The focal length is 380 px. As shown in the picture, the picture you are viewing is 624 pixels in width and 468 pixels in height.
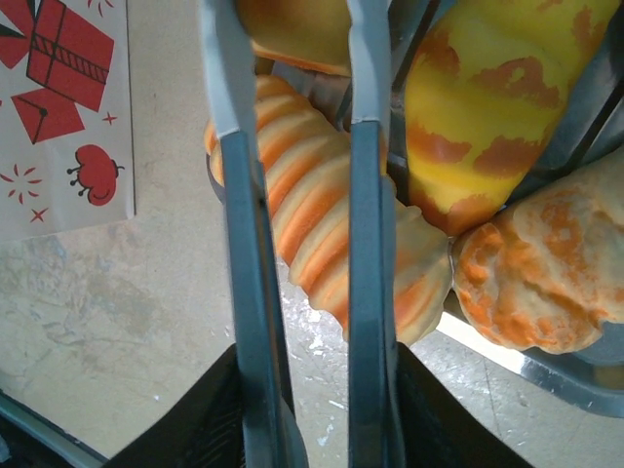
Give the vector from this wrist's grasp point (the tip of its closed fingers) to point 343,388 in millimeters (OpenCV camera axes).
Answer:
(18, 63, 136)

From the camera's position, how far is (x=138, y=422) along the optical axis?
0.311 m

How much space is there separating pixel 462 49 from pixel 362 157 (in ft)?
0.270

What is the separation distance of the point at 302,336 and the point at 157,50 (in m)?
0.199

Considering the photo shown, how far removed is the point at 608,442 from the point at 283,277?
7.21 inches

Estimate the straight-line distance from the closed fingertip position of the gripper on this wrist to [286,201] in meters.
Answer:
0.081

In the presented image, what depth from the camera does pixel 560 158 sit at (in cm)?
16.7

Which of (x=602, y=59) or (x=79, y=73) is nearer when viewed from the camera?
(x=602, y=59)

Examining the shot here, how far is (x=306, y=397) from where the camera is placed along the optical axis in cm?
24.3

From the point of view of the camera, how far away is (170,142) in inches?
9.63

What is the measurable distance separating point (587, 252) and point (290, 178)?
11.2 cm

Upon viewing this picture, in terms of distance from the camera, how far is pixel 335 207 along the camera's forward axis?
0.504 feet

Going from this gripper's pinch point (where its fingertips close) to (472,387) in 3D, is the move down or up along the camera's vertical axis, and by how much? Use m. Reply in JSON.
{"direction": "down", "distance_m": 0.050}

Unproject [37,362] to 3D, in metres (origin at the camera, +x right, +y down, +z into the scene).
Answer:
(-0.253, 0.120, 0.348)

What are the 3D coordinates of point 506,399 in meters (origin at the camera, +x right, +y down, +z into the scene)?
(0.101, 0.087, 0.196)

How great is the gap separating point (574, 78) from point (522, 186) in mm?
52

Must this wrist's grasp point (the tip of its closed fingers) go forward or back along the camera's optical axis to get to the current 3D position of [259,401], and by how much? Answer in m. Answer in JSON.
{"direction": "back", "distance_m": 0.018}

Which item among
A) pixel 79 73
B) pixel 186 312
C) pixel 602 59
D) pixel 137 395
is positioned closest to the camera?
pixel 602 59

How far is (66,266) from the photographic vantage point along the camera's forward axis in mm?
307

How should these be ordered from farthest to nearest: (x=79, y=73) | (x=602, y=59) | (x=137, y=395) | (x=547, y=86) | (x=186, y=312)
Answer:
1. (x=137, y=395)
2. (x=186, y=312)
3. (x=79, y=73)
4. (x=602, y=59)
5. (x=547, y=86)

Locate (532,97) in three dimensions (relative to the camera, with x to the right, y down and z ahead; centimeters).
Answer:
(7.7, -4.7, 13.2)

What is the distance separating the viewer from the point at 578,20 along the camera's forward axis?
0.407ft

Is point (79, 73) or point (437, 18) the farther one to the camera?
point (79, 73)

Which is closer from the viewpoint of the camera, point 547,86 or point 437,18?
point 547,86

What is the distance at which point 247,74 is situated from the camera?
4.05 inches

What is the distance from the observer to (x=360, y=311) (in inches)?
3.12

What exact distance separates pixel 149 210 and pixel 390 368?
0.228m
